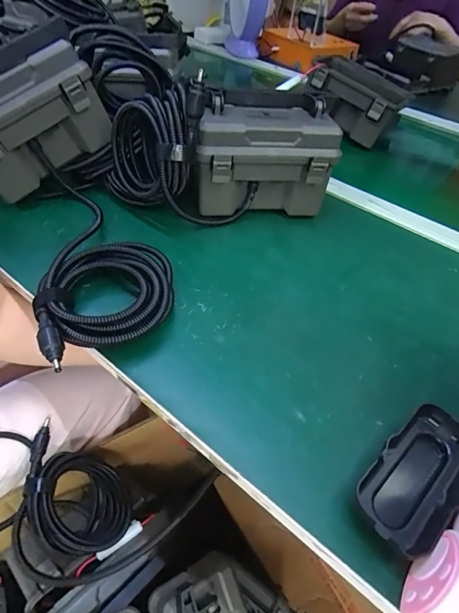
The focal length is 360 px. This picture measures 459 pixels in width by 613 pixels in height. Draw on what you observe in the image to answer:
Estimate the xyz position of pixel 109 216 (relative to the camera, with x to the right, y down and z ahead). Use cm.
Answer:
(-15.8, -11.8, 47.2)

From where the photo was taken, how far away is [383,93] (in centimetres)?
60.3

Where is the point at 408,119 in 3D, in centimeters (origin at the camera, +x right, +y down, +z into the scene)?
(40.3, -42.0, 80.7)

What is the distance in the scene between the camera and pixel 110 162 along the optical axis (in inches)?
18.02

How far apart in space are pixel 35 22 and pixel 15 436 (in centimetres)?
59.7

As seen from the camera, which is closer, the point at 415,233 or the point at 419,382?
the point at 419,382

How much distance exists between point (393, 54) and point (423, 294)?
0.99 m

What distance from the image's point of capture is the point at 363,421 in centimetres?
29.5

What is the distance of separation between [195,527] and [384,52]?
131.2 cm

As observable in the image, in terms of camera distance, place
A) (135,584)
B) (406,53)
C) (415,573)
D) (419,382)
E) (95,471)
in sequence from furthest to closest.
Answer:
(406,53) → (95,471) → (135,584) → (419,382) → (415,573)

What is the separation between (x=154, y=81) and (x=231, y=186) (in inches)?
6.60

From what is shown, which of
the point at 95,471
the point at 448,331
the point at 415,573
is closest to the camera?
the point at 415,573

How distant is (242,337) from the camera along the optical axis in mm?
344

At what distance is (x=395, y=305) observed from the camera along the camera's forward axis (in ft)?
1.25

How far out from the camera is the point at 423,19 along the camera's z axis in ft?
3.48

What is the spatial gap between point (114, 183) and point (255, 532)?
0.56m

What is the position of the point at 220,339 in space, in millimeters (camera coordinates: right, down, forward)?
(-8, 32, 339)

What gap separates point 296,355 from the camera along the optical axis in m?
0.33

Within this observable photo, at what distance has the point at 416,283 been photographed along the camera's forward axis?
0.41 metres

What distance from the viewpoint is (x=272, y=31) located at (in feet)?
3.38

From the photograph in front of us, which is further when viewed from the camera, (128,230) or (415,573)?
(128,230)

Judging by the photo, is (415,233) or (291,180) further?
(415,233)

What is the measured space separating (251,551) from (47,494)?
31.3 centimetres
